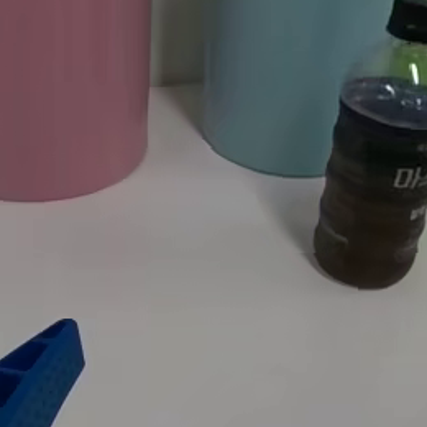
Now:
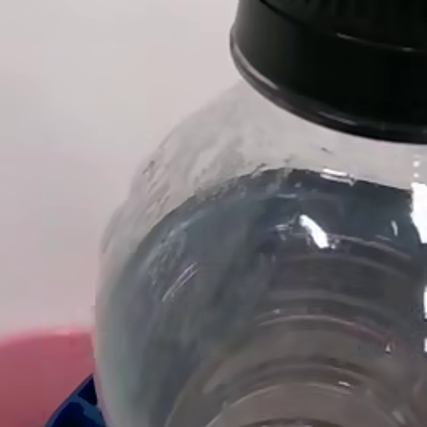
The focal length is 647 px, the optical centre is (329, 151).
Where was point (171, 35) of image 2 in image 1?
out of view
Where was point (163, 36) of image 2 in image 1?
out of view
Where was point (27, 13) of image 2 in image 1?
out of view
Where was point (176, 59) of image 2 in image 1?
out of view
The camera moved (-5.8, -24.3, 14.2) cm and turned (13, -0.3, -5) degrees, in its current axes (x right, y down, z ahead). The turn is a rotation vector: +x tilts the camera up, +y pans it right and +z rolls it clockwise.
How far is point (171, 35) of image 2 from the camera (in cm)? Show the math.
Same point in image 1: out of view, so can't triangulate
Estimated depth ≈ 32.5 cm
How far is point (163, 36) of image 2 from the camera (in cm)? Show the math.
Same point in image 1: out of view, so can't triangulate
Estimated depth ≈ 32.3 cm
